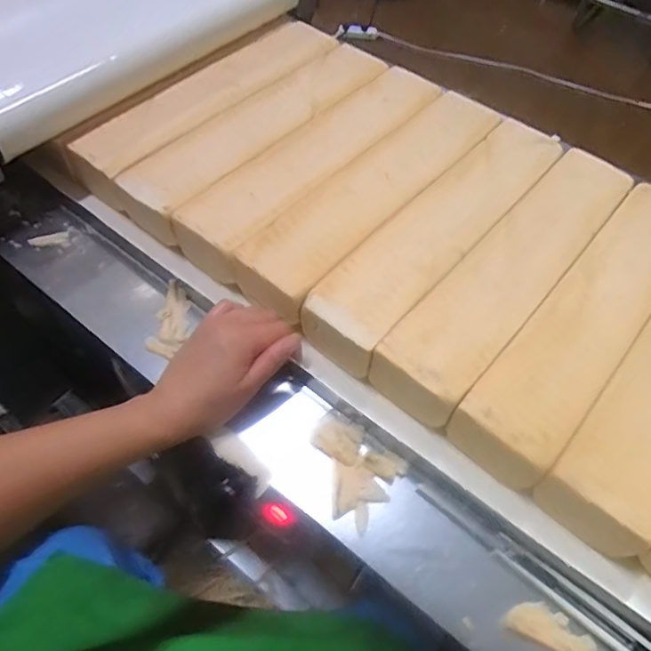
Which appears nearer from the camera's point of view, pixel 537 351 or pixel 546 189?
pixel 537 351

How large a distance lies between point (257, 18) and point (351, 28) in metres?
2.009

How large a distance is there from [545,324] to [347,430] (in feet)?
0.613

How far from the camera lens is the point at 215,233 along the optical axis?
0.491m

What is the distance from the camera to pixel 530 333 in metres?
0.446

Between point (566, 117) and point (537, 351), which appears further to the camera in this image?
point (566, 117)

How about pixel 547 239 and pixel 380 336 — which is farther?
pixel 547 239

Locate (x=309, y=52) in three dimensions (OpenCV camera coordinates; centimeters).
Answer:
(-1.9, -33.7, 67.3)

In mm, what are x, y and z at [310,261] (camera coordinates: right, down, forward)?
(-13, -55, 464)

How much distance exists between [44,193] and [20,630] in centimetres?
43.5

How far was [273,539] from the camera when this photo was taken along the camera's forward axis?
3.820 ft

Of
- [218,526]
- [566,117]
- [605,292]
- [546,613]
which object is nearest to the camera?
[546,613]

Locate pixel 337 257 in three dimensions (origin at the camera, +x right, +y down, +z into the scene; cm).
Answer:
(1.0, -5.9, 47.0)

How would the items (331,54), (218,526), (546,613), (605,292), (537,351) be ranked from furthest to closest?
(218,526) > (331,54) > (605,292) > (537,351) > (546,613)

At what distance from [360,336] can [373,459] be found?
96mm

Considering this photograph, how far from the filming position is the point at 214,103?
1.949 feet

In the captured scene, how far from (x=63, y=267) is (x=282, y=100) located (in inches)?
11.65

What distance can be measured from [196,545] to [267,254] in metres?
0.925

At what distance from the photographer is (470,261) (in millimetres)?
488

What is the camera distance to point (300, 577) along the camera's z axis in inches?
45.08

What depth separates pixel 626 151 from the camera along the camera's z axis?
221.7cm

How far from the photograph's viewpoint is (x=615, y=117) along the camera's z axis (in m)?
2.166

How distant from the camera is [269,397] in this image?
0.453m
